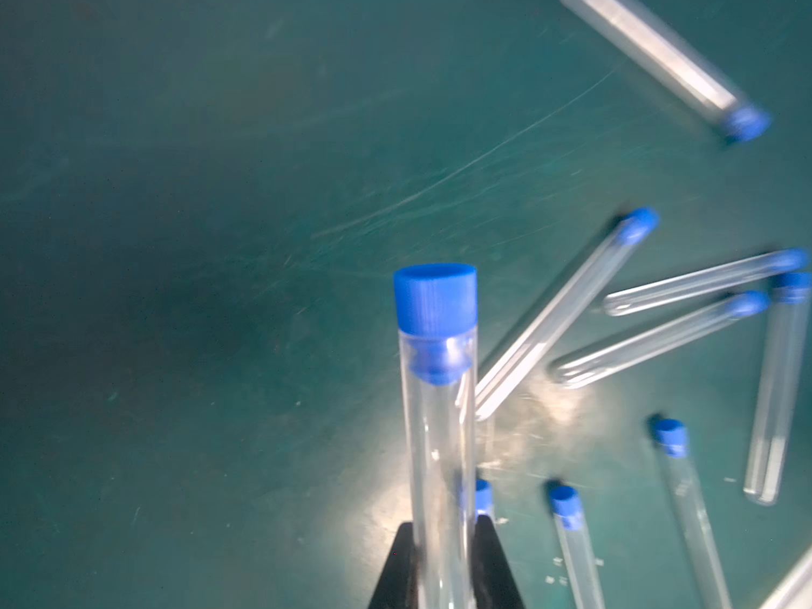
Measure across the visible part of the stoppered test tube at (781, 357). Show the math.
True size ≈ 16.2 cm
Edge pixels: (759, 503), (795, 273)
Size in pixels = √((795 - 759)² + (503 - 273)²) = 233 px
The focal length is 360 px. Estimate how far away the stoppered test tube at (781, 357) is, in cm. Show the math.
Depth = focal length · true size / size in pixels = 360 · 16.2 / 233 = 25.0 cm
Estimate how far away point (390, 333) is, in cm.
19.0
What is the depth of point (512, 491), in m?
0.215
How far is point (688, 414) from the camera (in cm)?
24.8
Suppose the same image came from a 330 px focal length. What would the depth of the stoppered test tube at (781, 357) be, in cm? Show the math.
Depth = focal length · true size / size in pixels = 330 · 16.2 / 233 = 22.9 cm
